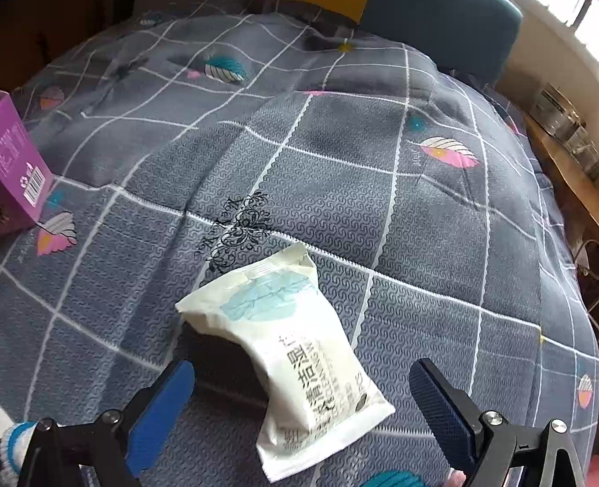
Q1. I'd like to know which is nearer the camera: the spot at [274, 249] or the bedspread at [390, 172].
A1. spot at [274, 249]

Q2. how far apart the spot at [407, 144] and the spot at [236, 196]
I need it in centimeters.
A2. 17.6

Q3. I'd like the distance from the camera to the spot at [194, 282]. I need it in centimeters.
A3. 16.1

Q4. The spot at [358, 57] to the bedspread at [390, 172], how far, in centimeters?
A4. 26.1

